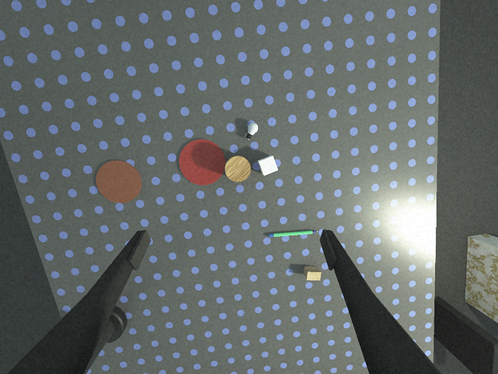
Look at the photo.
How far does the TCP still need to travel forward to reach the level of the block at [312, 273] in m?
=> 0.184 m.
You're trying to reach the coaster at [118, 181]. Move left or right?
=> Left.
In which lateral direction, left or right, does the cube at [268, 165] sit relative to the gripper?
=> Right.
